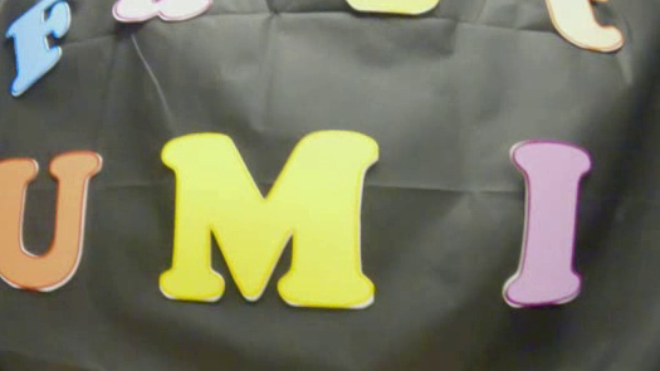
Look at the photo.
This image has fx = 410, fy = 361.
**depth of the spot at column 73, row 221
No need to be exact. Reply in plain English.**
Its depth is about 62 centimetres.

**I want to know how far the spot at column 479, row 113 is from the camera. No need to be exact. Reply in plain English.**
Approximately 67 centimetres.

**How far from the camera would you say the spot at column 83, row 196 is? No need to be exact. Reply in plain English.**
I'd say 63 centimetres.

